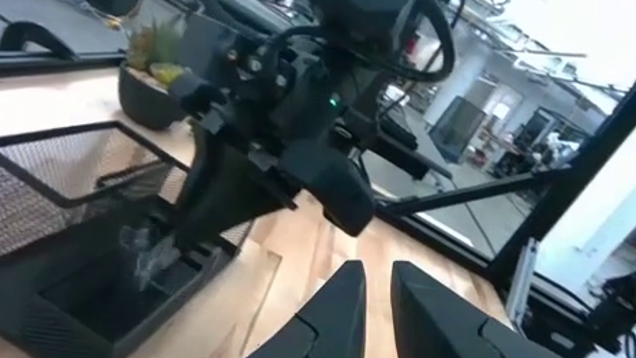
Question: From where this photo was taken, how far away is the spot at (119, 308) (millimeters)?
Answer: around 309 millimeters

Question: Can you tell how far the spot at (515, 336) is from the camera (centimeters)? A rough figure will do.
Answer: around 7 centimeters

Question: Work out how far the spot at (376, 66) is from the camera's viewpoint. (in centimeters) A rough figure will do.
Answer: around 28 centimeters

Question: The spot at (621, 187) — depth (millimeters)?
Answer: around 3290 millimeters

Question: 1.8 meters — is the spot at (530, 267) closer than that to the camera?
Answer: yes

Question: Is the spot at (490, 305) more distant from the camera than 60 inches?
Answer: no

